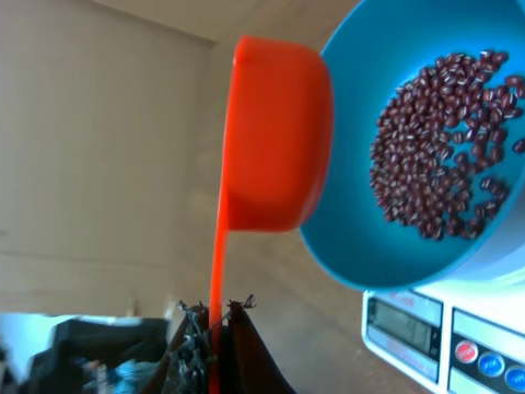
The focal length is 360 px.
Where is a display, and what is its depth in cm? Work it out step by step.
Location: (408, 328)
Endpoints: (375, 313), (430, 341)
Span in the image = √((430 − 375)² + (341 − 313)²) = 62 px
Real span ≈ 4.6 cm
Depth = focal length × real span / span in the image = 360 × 4.6 / 62 = 26.7 cm
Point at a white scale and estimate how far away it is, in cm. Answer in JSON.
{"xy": [476, 333], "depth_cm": 20.2}
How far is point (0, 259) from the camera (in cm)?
85.0
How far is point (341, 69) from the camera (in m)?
0.243
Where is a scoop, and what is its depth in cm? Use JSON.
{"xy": [279, 120], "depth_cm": 9.2}
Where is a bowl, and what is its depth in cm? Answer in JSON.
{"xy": [394, 34], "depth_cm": 21.5}
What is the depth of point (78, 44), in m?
0.813
